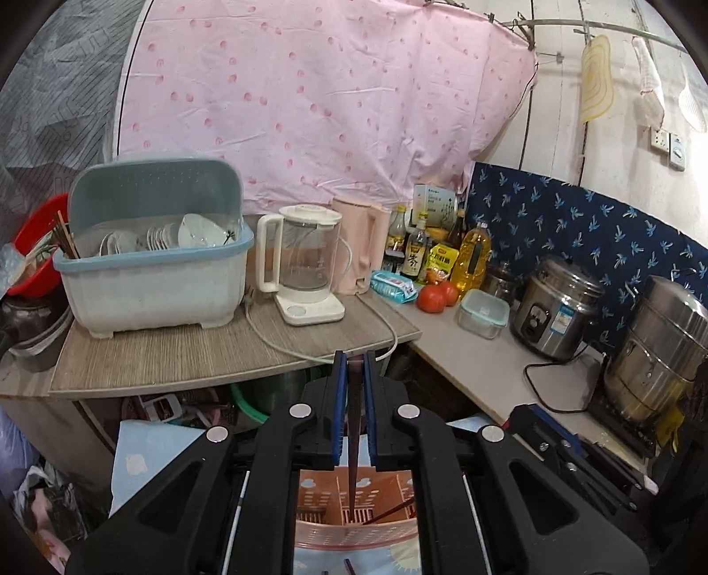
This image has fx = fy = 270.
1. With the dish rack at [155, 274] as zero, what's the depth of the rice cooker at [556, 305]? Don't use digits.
twenty-two centimetres
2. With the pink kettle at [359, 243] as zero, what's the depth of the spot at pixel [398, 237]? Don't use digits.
thirty-one centimetres
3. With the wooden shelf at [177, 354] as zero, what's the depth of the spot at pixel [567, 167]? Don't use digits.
thirty-six centimetres
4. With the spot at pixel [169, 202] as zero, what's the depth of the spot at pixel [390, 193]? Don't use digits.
forty-one centimetres
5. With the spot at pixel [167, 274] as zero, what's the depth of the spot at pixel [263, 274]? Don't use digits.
twenty centimetres
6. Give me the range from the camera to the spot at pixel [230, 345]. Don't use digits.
forty-six centimetres
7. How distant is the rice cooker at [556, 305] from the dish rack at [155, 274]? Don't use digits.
eighty-eight centimetres
